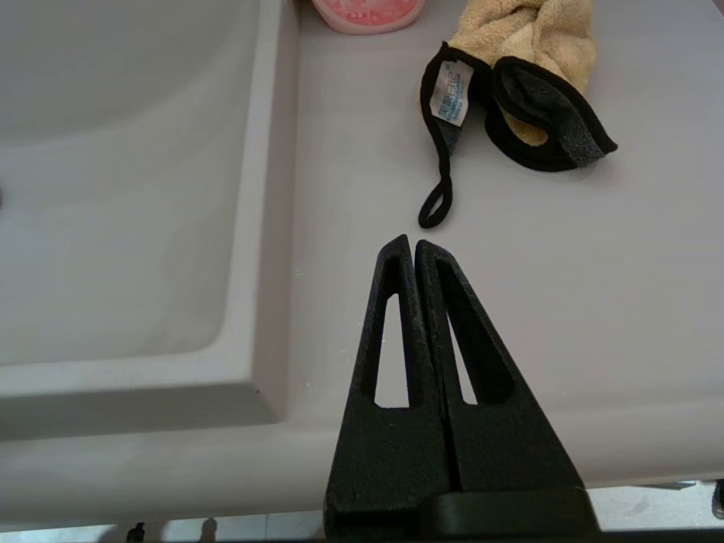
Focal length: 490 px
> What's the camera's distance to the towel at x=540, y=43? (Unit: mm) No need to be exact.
316 mm.
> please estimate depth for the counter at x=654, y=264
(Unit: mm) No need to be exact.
294 mm.
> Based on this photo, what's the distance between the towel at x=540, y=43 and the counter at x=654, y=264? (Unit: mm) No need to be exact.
159 mm.
